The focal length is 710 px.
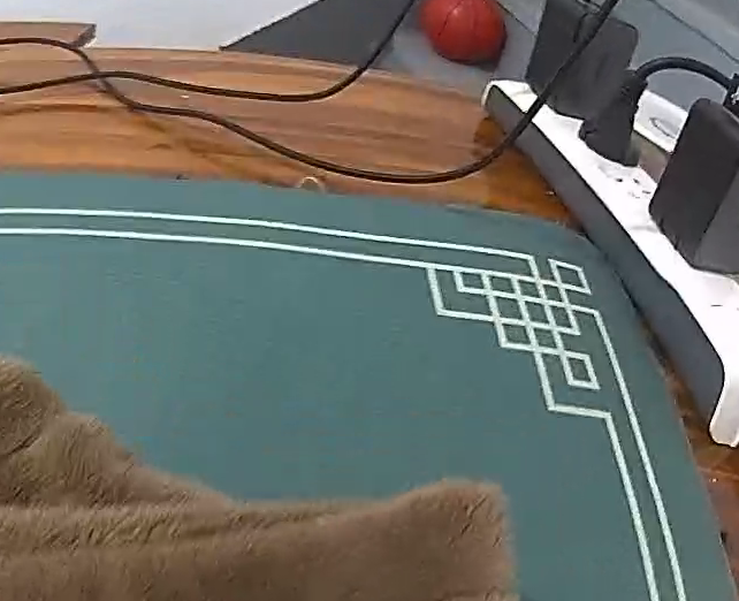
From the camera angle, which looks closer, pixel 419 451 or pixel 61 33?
pixel 419 451

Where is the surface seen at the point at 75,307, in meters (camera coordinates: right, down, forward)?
(-0.100, 0.000, 0.231)

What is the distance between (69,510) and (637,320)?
0.830 feet

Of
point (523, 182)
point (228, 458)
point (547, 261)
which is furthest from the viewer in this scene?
point (523, 182)

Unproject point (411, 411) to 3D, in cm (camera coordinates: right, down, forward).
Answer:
(1.4, 3.5, 22.9)

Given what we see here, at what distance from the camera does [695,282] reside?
294mm

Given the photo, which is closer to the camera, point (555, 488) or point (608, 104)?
point (555, 488)

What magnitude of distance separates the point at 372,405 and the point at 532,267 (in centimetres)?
12.1

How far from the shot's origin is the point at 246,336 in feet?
0.78

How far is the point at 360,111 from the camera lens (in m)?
0.41

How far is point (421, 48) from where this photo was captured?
5.456 ft

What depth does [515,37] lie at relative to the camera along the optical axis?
1567 mm

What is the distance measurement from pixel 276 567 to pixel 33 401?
0.232 feet

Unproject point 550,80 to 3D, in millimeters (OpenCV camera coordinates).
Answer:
(109, -131, 393)

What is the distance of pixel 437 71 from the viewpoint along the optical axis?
158.8cm

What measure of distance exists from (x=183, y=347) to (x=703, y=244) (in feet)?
0.74

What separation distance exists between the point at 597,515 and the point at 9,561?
0.18m

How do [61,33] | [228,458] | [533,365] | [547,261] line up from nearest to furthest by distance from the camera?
1. [228,458]
2. [533,365]
3. [547,261]
4. [61,33]

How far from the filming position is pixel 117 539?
13.0 cm

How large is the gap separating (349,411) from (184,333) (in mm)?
61

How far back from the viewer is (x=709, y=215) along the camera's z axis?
287 millimetres

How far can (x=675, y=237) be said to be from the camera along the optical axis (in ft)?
1.01

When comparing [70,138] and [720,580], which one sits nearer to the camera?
[720,580]
